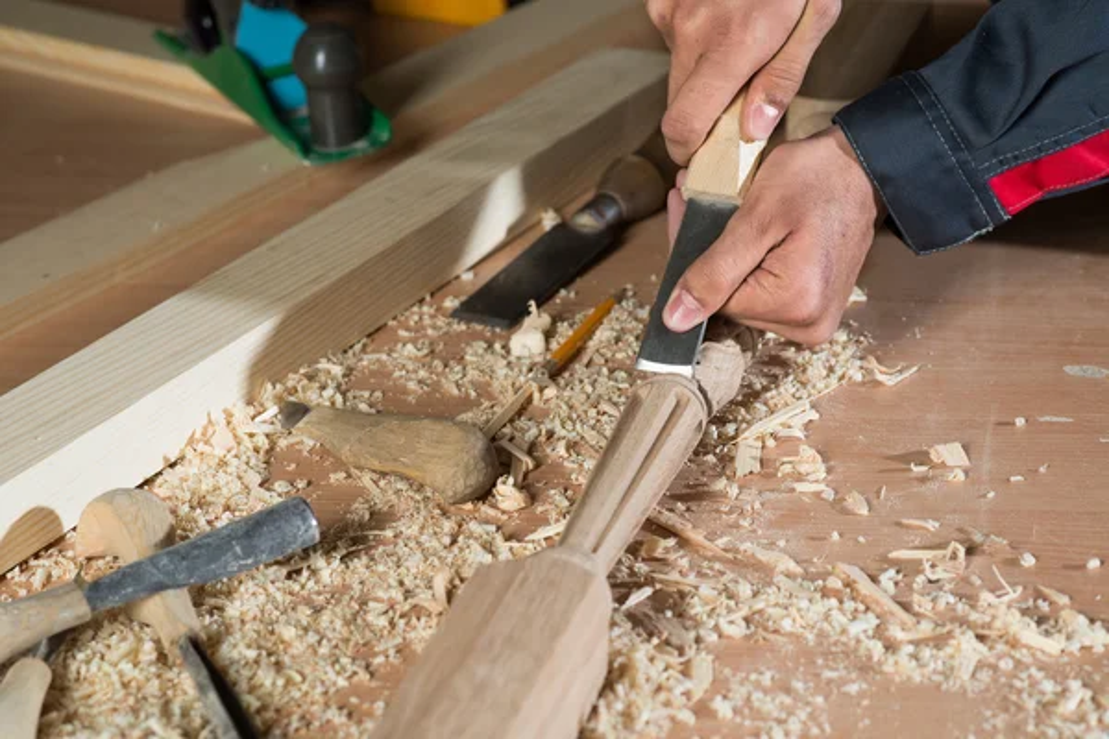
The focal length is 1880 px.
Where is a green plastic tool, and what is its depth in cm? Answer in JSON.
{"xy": [259, 104], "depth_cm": 152.8}
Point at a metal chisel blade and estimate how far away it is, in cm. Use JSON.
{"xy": [211, 555], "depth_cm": 99.3}
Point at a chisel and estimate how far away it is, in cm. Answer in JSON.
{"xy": [695, 235], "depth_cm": 113.9}
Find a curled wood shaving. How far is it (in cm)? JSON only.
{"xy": [875, 597], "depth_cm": 101.6}
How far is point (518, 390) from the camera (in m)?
1.21
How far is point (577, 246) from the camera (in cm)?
137.8
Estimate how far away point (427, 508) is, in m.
1.10
